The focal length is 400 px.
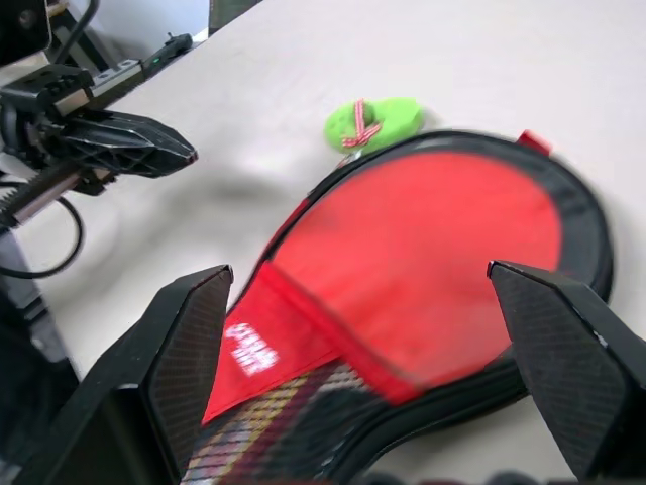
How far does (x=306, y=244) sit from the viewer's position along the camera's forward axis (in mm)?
246

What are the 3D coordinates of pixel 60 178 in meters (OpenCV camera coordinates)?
(-0.146, -0.037, 0.217)

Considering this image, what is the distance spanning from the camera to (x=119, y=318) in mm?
294

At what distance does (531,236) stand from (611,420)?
15.6cm

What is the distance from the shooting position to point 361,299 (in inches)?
8.18

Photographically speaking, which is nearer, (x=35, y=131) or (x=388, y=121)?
(x=35, y=131)

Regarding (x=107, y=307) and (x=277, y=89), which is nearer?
(x=107, y=307)

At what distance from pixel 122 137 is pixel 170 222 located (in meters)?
0.146

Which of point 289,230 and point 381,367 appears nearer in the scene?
point 381,367

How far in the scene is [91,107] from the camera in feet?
0.720

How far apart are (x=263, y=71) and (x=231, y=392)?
407mm

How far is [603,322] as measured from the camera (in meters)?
0.067

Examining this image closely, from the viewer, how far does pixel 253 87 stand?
46.3cm

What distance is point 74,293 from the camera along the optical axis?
1.082ft

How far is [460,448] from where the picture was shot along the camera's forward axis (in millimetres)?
165

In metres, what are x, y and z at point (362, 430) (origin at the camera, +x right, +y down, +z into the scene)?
(0.018, 0.078, 0.165)

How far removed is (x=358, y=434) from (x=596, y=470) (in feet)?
0.366

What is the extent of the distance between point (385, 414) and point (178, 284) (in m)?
0.119

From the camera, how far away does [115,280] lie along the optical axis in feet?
1.058

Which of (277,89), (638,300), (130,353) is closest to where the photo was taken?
(130,353)

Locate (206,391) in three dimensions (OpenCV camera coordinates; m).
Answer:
(-0.024, 0.031, 0.083)

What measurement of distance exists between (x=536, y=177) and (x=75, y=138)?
0.255m

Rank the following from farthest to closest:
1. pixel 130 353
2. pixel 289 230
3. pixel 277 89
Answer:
pixel 277 89
pixel 289 230
pixel 130 353
